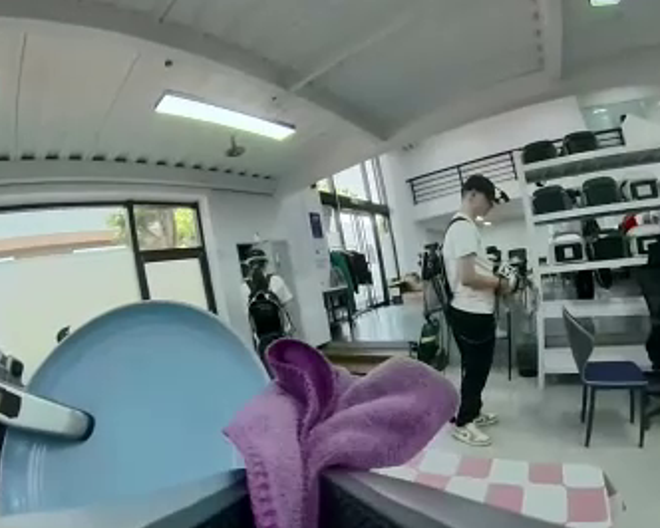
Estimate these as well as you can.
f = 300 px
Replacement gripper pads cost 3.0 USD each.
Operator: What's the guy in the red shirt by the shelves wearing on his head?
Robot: A dark cap, but his shirt is white.
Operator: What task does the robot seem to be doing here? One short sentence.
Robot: It seems to be wiping or drying a dish.
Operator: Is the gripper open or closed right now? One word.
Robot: Closed
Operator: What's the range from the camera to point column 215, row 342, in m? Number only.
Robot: 0.20
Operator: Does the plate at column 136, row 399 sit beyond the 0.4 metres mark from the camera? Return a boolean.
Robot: False
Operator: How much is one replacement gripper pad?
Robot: 3.0 USD
